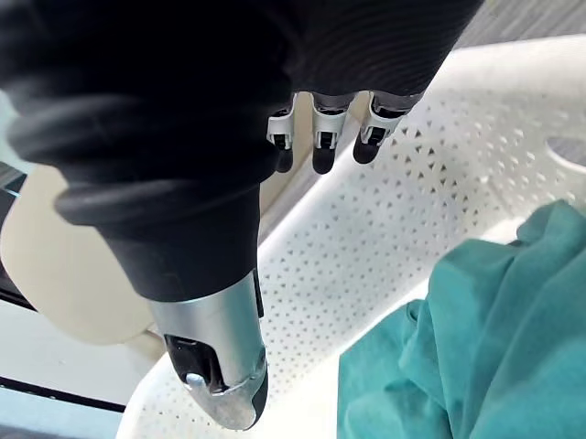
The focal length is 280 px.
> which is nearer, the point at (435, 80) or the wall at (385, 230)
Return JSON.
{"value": "point at (435, 80)"}
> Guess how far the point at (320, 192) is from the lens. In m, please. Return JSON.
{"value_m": 0.205}
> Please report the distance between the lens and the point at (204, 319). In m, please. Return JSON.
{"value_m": 0.068}
